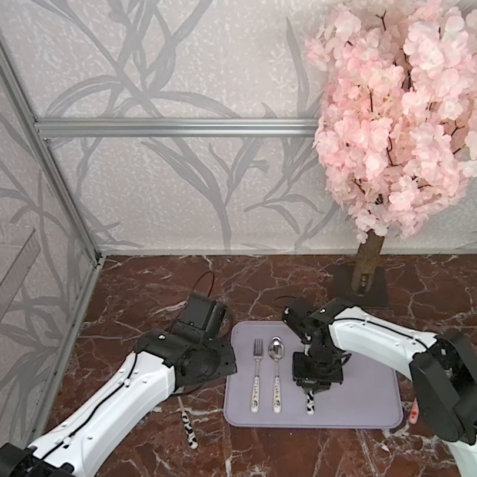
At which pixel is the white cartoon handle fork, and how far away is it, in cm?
(259, 347), 102.9 cm
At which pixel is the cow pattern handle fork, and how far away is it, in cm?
(192, 443), 87.3 cm
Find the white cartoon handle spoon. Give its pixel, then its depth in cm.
(276, 345), 101.0 cm
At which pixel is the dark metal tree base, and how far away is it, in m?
(343, 277), 1.192 m
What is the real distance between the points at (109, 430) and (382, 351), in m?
0.379
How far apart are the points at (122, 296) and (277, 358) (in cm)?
45.7
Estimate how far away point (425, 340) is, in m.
0.596
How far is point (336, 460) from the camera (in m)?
0.868
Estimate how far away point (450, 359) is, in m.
0.614
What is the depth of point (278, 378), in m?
0.974
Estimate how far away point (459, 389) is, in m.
0.585
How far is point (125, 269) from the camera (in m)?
1.206
